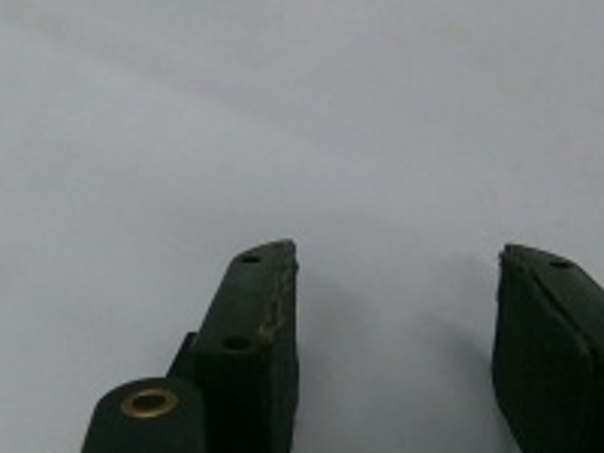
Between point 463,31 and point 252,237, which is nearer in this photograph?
point 252,237

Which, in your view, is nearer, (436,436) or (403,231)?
(436,436)

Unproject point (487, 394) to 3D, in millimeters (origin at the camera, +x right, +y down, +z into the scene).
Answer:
(32, 28, 107)

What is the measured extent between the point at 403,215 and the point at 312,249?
19mm

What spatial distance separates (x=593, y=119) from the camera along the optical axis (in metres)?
0.141

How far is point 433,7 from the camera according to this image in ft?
0.534

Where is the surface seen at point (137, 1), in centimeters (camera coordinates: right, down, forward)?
(-4.0, -5.5, 16.7)

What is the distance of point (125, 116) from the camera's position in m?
0.146

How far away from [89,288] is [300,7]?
3.39 inches

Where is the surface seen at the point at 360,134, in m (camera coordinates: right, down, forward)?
(0.013, -0.019, 0.141)

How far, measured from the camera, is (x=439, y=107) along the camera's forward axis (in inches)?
5.68

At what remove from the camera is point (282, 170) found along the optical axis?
13.6 centimetres

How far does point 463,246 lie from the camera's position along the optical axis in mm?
124

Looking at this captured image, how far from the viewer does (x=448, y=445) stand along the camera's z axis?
0.103 meters

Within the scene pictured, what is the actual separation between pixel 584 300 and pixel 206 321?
44 millimetres

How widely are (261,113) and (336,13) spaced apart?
0.119 feet

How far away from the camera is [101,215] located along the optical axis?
13.1 cm

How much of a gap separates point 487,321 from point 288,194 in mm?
46

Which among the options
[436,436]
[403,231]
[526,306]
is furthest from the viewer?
[403,231]

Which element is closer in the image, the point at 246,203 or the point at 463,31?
the point at 246,203

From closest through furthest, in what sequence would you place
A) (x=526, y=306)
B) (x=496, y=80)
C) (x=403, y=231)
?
(x=526, y=306) → (x=403, y=231) → (x=496, y=80)

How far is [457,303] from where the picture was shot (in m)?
0.117

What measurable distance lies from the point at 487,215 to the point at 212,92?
0.216ft
